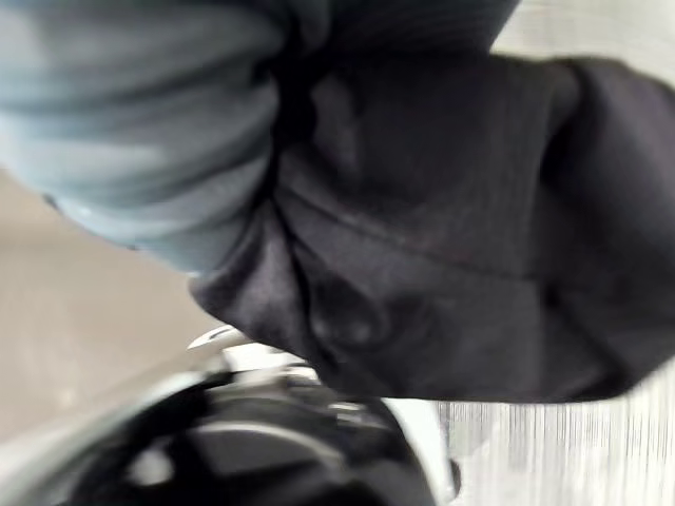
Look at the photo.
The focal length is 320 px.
Of pixel (251, 161) and pixel (652, 373), which lies nearer to the camera?
pixel (251, 161)
Depth estimate for the black cloth located at (443, 241), please. In cm, please. A rough figure will do.
about 7 cm
What's the z-distance of pixel (398, 188) from the camera? In cm, please. A rough figure will do.
about 8 cm
